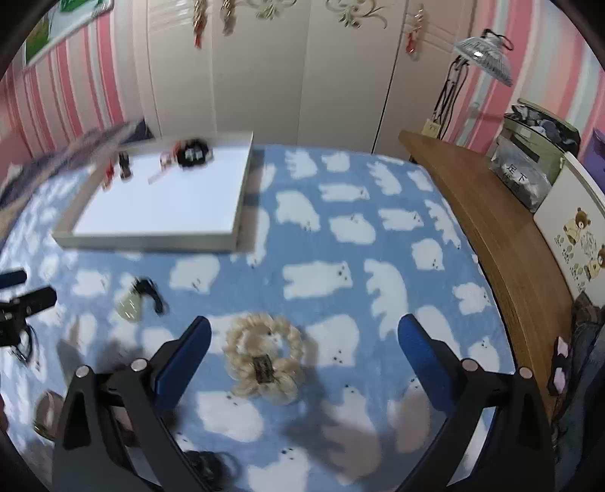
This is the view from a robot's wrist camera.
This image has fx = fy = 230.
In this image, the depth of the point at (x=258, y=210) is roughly 30.6 centimeters.
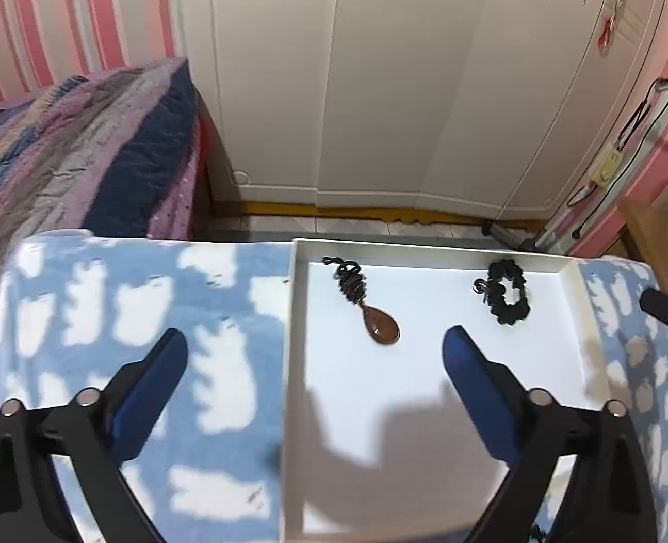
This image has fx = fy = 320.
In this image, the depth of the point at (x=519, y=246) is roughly 127.8 centimeters.
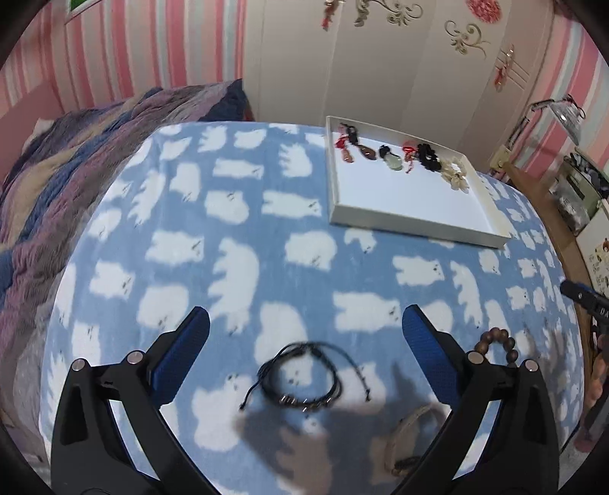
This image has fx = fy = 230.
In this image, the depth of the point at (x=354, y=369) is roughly 19.6 centimeters.
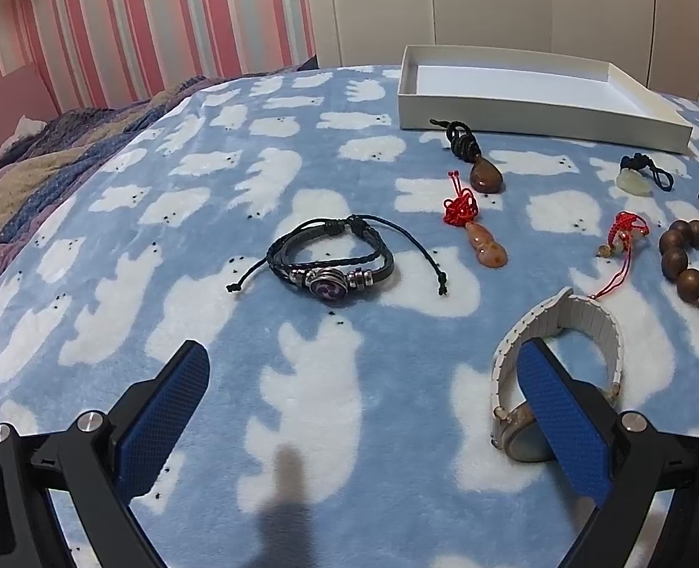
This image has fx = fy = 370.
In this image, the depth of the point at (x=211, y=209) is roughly 26.6 centimeters.
